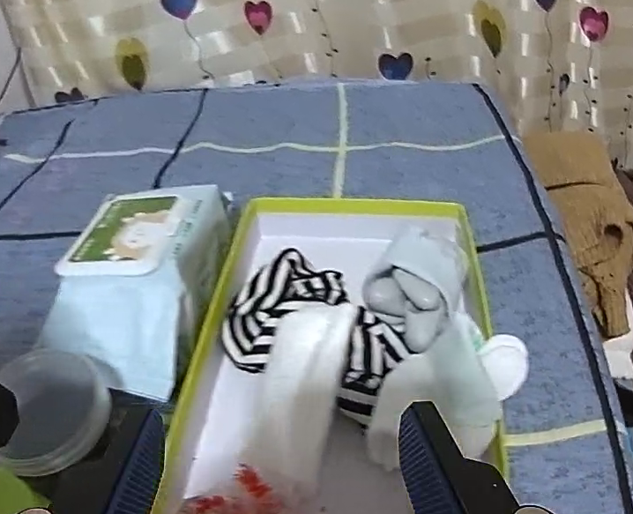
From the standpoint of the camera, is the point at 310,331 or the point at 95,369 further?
the point at 310,331

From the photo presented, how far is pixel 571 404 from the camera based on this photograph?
26.7cm

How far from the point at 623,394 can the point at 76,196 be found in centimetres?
66.1

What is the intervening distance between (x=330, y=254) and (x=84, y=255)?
0.171 meters

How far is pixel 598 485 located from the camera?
227mm

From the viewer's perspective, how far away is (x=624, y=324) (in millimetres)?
509

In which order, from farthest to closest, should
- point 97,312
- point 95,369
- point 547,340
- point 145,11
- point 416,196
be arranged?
point 145,11 → point 416,196 → point 547,340 → point 97,312 → point 95,369

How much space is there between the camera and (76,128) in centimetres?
60.0

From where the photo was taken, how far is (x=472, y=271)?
1.065ft

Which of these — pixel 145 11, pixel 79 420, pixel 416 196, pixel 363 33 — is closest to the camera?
pixel 79 420

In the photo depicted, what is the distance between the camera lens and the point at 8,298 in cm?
36.7

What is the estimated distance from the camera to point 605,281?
0.503 m

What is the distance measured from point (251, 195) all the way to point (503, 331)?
23.7 centimetres

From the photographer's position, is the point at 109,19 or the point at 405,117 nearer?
the point at 405,117

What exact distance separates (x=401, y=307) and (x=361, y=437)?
7.7 centimetres

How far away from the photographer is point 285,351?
0.907 feet

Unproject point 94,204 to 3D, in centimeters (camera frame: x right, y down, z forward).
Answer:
(-20.1, -4.9, 46.4)

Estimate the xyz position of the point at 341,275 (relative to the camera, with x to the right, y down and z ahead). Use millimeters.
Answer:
(16, 11, 336)

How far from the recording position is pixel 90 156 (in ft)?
1.781

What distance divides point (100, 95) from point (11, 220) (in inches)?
12.63

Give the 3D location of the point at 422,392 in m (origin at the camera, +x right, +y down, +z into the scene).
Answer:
(0.049, 0.061, 0.237)

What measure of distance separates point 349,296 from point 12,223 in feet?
1.060

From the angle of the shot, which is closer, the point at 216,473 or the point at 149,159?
the point at 216,473
